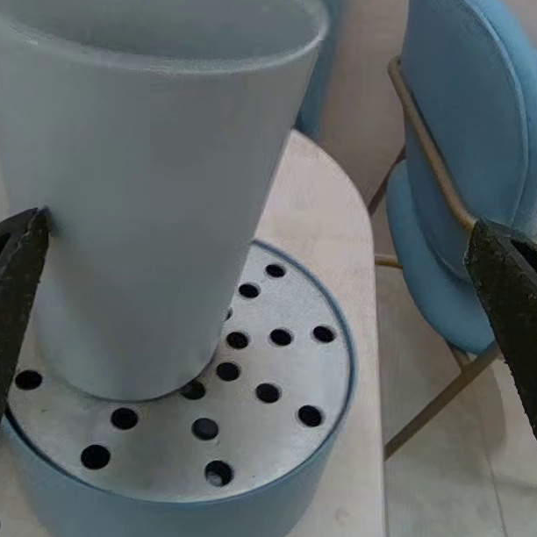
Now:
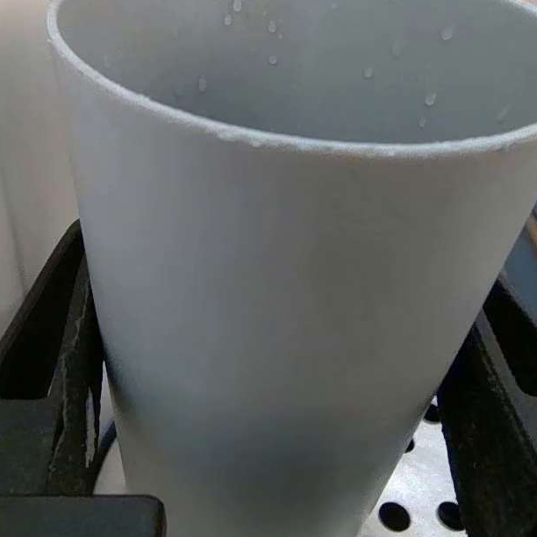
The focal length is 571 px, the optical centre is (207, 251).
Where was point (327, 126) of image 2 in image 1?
[152, 31]
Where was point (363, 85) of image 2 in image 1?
out of view
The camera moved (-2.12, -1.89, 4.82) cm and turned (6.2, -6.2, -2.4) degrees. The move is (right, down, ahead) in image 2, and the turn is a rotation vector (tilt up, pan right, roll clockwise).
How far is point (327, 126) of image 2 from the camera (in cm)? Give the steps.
In image 1: (152, 31)
Lens distortion: small
Without the rotation = (152, 31) rotated by (-6.2, 6.2, 2.4) degrees = (222, 99)
Parallax in x = 222 - 327 = -105 px
Pixels from centre = 222 - 207 = 15 px
Depth = (focal length * move right - pixels from centre * move ahead) / parallax = (571 * (-2.12) - 15 * 4.82) / (-105) = (-1210.52 - 72.3) / (-105) = -1282.82 / (-105) = 12.2 cm
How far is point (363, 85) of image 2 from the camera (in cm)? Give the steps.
In image 1: out of view, so can't triangulate
Depth: about 11.4 cm
